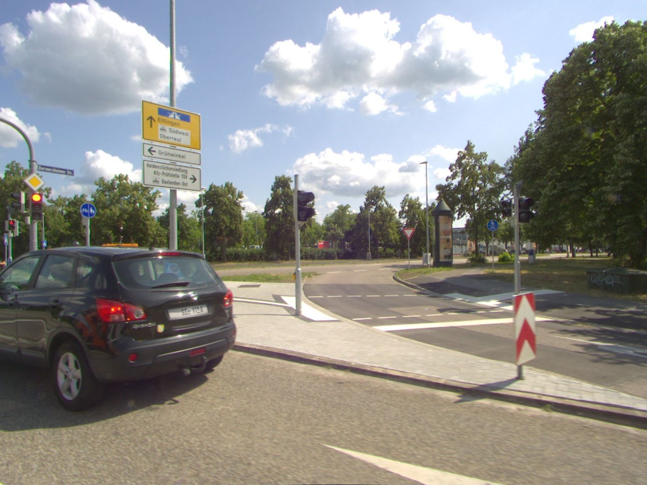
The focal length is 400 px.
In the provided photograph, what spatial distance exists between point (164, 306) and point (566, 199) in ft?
60.8

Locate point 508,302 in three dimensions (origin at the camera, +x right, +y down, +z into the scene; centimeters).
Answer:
(588, 182, 1241)

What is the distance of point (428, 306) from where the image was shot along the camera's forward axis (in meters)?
11.9

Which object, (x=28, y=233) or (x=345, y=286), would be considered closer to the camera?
(x=345, y=286)

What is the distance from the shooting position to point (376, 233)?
66.4 metres

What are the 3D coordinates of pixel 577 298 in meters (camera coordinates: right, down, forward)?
(7.96, 1.69, 12.17)

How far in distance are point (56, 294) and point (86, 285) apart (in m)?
0.34

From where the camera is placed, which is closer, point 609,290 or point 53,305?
point 53,305

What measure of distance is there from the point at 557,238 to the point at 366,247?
47.7 m

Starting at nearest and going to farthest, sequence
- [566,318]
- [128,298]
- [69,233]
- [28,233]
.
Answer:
[128,298], [566,318], [28,233], [69,233]

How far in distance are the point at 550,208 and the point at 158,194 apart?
40311 millimetres

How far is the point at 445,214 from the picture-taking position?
30.3 meters

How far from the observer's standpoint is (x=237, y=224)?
161ft

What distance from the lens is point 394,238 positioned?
69367 mm

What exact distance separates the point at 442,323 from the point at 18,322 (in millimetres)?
7695

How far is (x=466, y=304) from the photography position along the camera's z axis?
12.3 metres

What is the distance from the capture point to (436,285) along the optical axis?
16907 mm

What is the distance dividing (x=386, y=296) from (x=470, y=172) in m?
27.4

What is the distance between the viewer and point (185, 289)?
4.15m

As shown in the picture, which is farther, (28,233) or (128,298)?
(28,233)

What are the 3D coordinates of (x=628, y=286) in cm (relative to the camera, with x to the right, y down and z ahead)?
(972, 136, 1233)

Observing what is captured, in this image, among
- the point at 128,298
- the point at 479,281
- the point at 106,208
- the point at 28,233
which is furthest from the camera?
the point at 28,233

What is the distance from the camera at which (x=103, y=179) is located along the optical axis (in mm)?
44185
